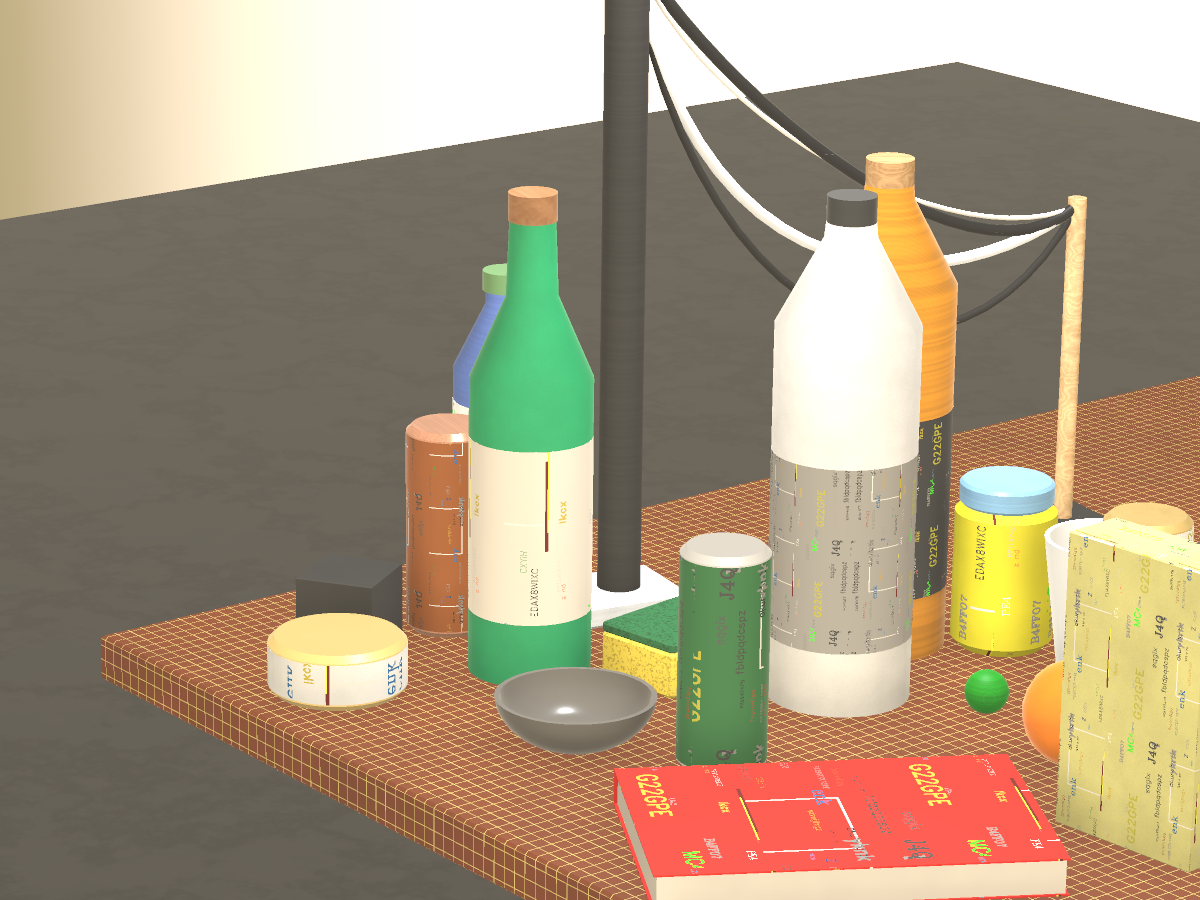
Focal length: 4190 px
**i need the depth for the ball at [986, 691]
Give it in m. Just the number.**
2.50

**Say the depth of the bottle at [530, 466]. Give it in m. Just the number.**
2.51

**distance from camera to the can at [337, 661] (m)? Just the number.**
2.50

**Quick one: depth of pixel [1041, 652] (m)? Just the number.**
2.62

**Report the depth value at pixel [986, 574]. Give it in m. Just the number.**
2.59

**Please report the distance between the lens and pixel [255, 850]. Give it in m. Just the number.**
4.68

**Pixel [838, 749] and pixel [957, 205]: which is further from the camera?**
pixel [957, 205]

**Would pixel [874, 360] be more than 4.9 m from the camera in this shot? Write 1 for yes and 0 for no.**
0

